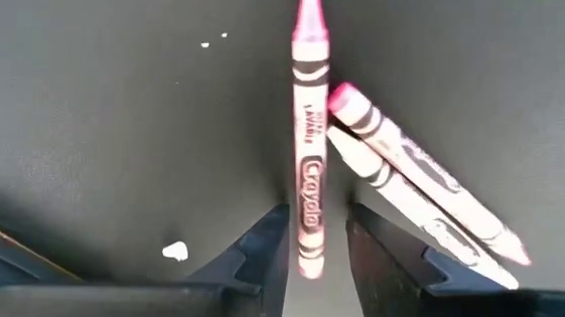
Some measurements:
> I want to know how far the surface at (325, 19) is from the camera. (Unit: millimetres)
around 79 millimetres
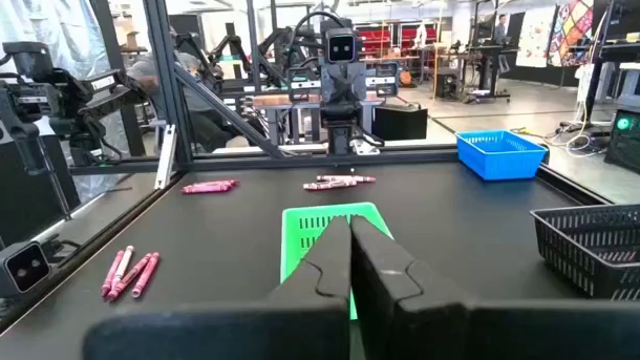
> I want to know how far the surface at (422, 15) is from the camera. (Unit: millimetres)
around 4312 millimetres
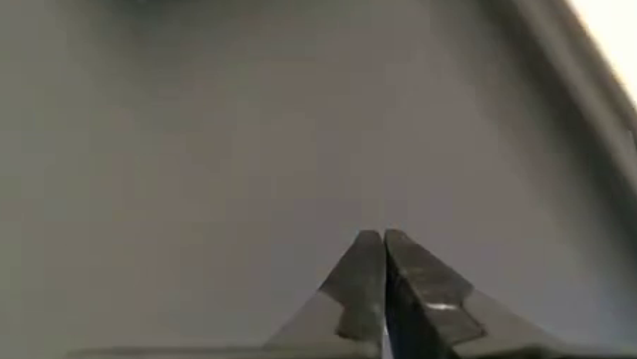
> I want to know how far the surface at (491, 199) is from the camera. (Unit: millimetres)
around 180 millimetres
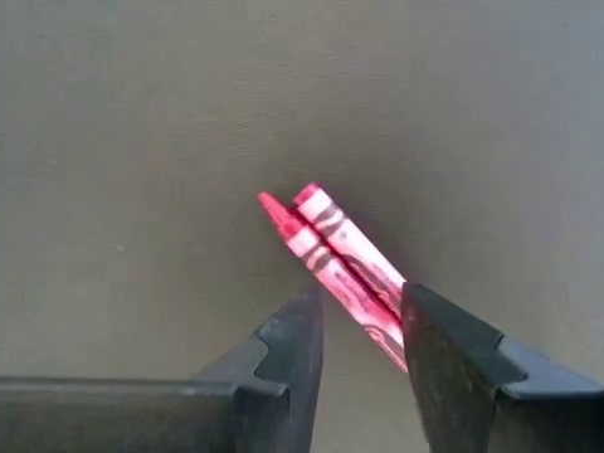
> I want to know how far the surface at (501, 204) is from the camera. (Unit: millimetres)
around 117 millimetres
